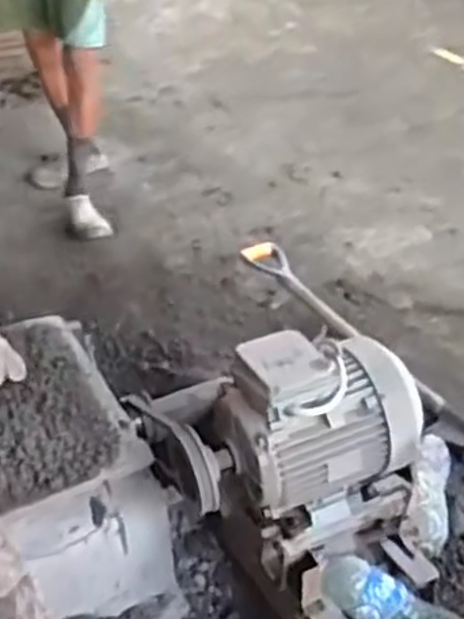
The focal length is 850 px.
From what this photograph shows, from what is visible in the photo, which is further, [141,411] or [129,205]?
[129,205]

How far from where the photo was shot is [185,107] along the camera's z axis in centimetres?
271.1

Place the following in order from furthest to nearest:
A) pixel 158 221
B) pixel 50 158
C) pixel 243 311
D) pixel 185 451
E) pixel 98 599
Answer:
pixel 50 158 > pixel 158 221 > pixel 243 311 > pixel 98 599 > pixel 185 451

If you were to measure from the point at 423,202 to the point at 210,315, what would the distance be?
806 millimetres

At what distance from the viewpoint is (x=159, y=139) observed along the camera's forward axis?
2669 millimetres

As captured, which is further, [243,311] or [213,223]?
[213,223]

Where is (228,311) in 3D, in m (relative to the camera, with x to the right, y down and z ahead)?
(-0.007, 0.005, 2.031)

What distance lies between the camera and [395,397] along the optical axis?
4.136 feet

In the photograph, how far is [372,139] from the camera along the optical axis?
2566 mm

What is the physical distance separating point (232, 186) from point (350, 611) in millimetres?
1469

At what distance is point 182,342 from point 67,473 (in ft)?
2.402

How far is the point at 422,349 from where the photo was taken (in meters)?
1.916

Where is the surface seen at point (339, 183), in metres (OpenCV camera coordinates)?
(0.314, -0.364, 2.457)

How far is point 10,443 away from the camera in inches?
49.03

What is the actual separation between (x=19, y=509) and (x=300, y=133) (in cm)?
165.3

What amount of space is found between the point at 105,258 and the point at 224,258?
32.2 cm

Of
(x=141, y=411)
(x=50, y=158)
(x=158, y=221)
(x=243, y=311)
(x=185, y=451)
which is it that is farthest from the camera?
(x=50, y=158)

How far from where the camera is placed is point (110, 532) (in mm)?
1342

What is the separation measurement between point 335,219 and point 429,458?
3.186 feet

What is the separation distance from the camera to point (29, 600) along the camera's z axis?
28.77 inches

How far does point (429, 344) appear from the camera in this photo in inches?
75.19

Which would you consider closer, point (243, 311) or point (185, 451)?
point (185, 451)

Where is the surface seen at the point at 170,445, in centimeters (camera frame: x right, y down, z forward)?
(-9.4, 20.9, 129.5)
